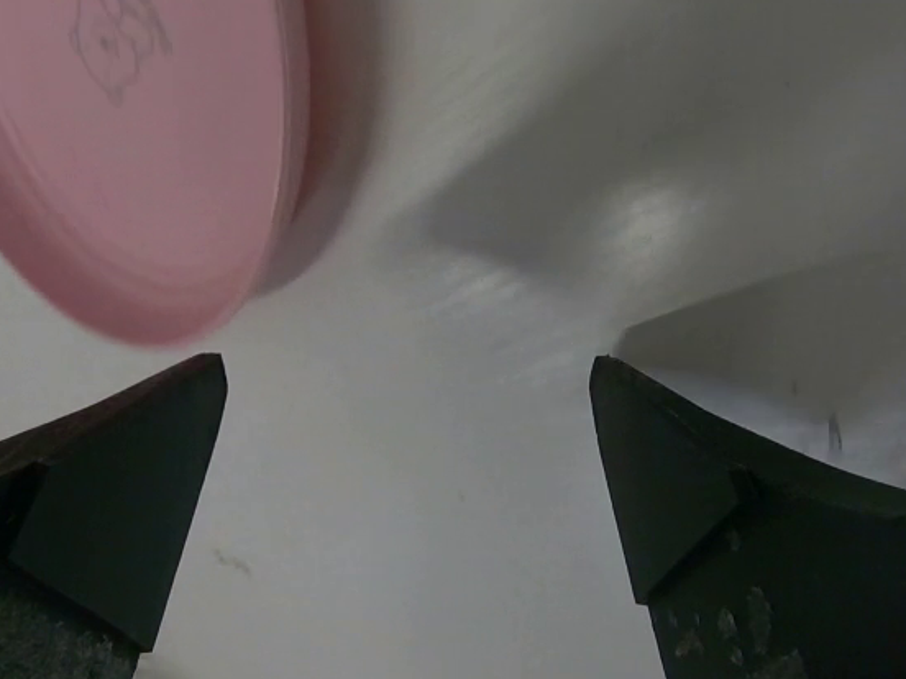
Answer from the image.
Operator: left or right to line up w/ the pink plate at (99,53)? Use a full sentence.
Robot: In the photo, the pink plate is found to the left of the gripper.
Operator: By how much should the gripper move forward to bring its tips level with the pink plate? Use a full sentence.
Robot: The axial distance from the jaws to the pink plate is 117 millimetres.
